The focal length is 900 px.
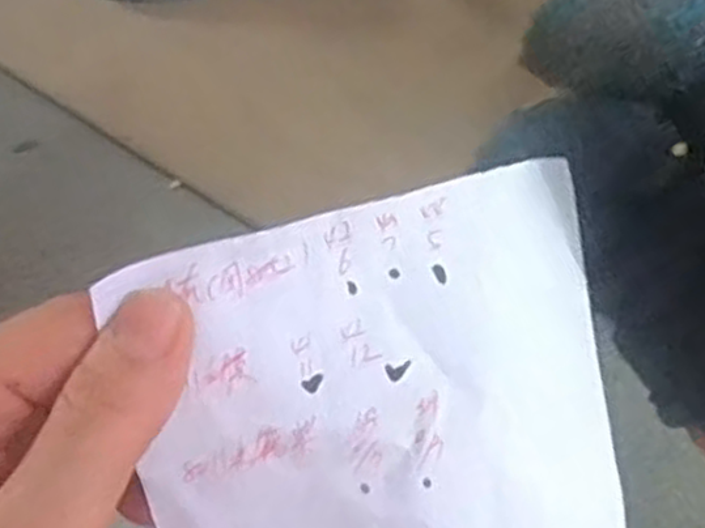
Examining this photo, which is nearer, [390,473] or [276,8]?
[390,473]

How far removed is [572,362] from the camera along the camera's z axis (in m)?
0.206

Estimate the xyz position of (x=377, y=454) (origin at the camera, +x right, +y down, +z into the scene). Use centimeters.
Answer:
(0.5, 4.1, 19.8)

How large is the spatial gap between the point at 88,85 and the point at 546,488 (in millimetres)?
725

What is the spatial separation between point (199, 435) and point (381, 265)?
0.053 meters

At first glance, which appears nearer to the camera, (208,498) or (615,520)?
(208,498)

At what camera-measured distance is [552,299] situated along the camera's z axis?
203 mm

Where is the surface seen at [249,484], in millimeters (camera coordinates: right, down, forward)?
(-23, 48, 196)

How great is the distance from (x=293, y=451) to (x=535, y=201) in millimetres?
74

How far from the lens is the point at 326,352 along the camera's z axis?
193 mm

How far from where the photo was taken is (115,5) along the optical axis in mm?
882

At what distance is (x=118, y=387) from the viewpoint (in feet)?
0.536

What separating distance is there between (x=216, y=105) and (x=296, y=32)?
0.377 ft

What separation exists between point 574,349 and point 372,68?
0.715 metres

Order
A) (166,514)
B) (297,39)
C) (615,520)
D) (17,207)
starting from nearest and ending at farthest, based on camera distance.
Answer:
(166,514) < (615,520) < (17,207) < (297,39)

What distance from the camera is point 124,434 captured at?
0.163m

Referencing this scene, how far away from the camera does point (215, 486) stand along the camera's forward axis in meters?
0.195

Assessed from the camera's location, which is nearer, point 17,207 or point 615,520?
point 615,520

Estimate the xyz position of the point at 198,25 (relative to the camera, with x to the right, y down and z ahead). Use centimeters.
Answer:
(-15.1, -23.3, 86.9)

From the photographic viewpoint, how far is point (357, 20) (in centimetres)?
90.2

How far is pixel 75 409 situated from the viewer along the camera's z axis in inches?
6.36

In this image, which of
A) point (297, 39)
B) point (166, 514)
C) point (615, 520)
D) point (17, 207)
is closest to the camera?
point (166, 514)

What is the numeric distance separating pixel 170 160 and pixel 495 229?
65.3cm
